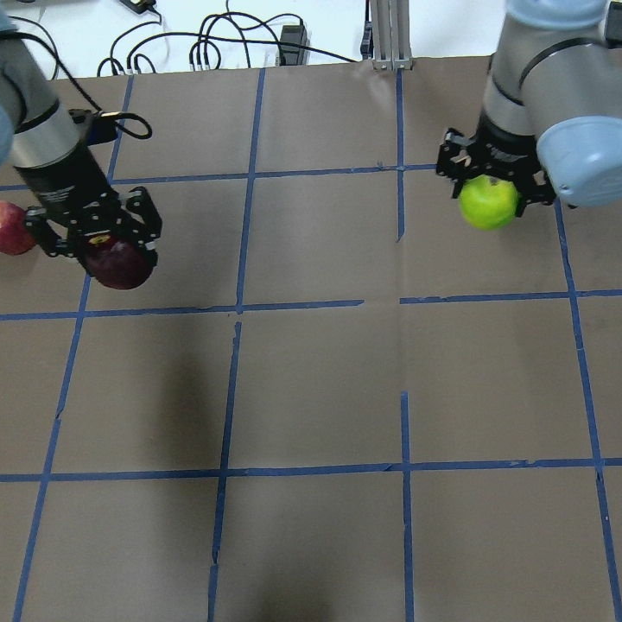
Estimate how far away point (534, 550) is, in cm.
73.9
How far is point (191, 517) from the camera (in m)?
0.773
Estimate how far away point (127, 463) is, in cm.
80.4
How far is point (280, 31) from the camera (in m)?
1.206
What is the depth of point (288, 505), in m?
0.773
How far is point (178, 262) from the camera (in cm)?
94.3
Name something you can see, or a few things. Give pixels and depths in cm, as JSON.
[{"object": "aluminium frame post", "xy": [390, 19], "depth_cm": 97.4}]
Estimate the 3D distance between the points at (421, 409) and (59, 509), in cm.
49.1
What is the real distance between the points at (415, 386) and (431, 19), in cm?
80.3
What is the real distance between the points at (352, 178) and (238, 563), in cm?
59.2
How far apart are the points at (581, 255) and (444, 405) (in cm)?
31.1
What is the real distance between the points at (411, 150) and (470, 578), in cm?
64.6
